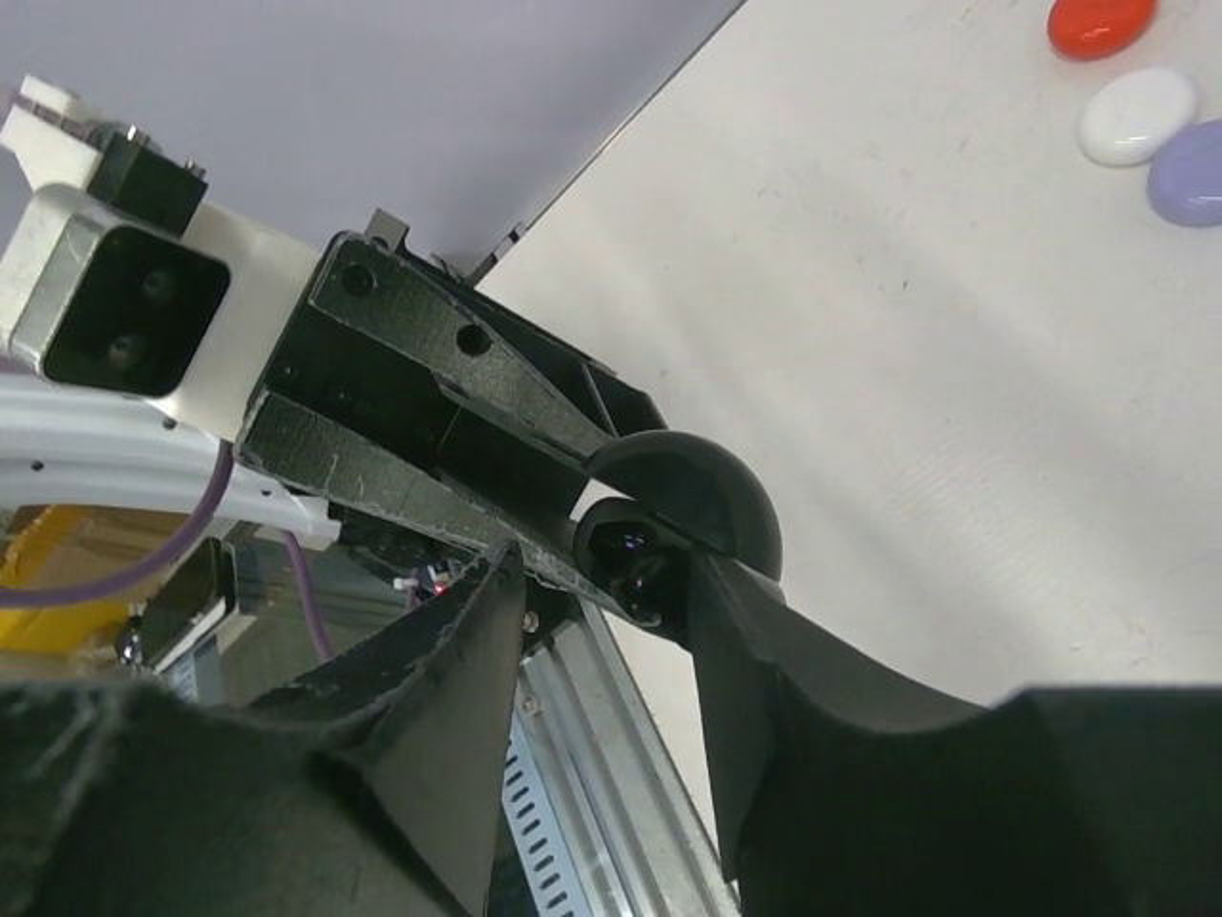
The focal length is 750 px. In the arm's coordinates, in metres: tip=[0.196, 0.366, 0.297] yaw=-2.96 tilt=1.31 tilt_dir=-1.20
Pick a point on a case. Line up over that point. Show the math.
Case: at (659, 556)
Where the gripper would land: (626, 558)
Offset right in the image ≈ 0.008 m
Offset up in the image ≈ 0.000 m
Image right, in the arm's axes = (cos(yaw), sin(yaw)) = (cos(-2.96), sin(-2.96)) = (-0.984, -0.181)
Image up, in the arm's axes = (-sin(yaw), cos(yaw)) = (0.181, -0.984)
Move = offset right · image right + offset up · image up = 0.008 · (-0.984, -0.181) + 0.000 · (0.181, -0.984) = (-0.008, -0.001) m
Target = tip + move = (0.196, 0.366) + (-0.008, -0.001) = (0.188, 0.365) m
Length of the move = √((-0.008)² + (-0.001)²) = 0.008 m
Lined up to begin with (within 0.02 m)? 0.008 < 0.02, so yes
